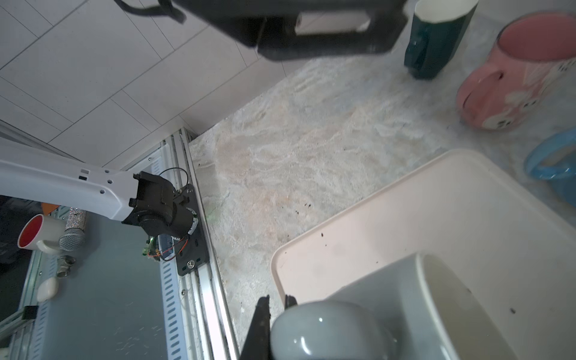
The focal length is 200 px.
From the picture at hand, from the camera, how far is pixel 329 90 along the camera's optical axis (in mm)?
490

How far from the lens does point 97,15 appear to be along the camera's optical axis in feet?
1.30

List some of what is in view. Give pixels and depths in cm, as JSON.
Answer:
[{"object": "dark teal mug", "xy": [436, 40], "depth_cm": 33.9}]

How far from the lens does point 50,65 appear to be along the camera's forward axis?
1.385 feet

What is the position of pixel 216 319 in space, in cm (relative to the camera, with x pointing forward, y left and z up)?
(36.1, 10.8, -20.8)

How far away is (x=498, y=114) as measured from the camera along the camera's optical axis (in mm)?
303

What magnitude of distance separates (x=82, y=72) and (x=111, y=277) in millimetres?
441

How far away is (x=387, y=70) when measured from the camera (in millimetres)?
454

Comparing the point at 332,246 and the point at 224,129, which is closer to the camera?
the point at 332,246

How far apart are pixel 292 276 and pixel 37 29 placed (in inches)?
25.22

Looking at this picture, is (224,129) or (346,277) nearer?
(346,277)

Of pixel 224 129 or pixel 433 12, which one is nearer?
pixel 433 12

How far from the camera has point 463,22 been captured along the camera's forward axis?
315 mm

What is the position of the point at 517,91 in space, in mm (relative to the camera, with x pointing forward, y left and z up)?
(268, -319, 128)

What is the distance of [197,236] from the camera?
0.43m

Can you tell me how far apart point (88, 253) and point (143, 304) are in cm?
26.4

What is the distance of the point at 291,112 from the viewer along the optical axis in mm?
504

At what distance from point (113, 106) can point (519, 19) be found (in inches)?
30.68
